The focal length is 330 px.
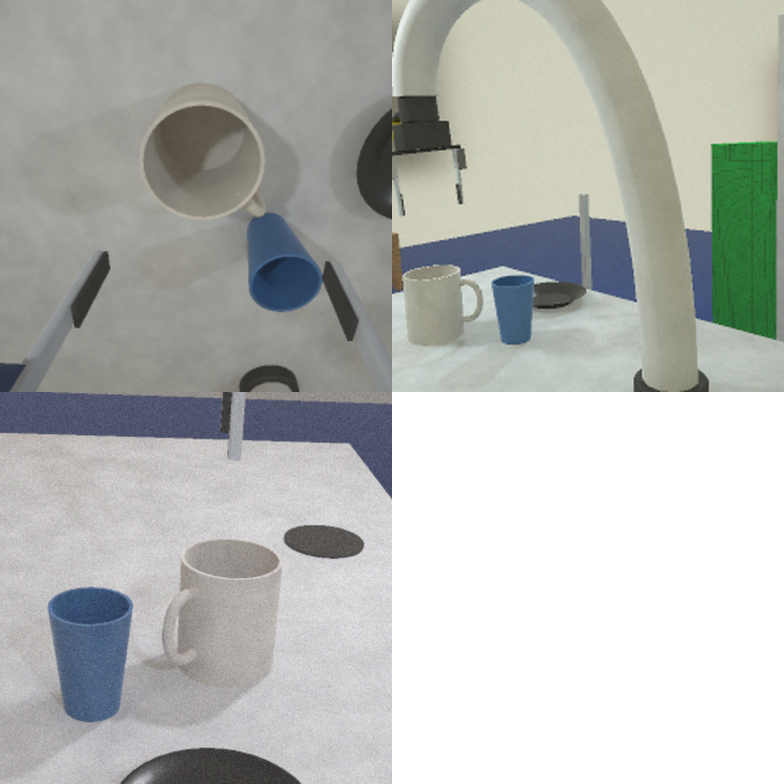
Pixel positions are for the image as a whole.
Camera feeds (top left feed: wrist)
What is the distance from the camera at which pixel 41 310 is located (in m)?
0.436

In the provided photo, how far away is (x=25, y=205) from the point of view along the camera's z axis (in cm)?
37.0

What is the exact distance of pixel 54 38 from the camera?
0.299 m

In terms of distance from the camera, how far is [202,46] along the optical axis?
29.8 cm

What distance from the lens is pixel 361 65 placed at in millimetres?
301

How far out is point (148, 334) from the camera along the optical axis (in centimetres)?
45.3

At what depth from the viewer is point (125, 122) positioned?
0.329 m

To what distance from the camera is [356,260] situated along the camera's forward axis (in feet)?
1.296

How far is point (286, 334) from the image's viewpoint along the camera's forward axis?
45.1cm
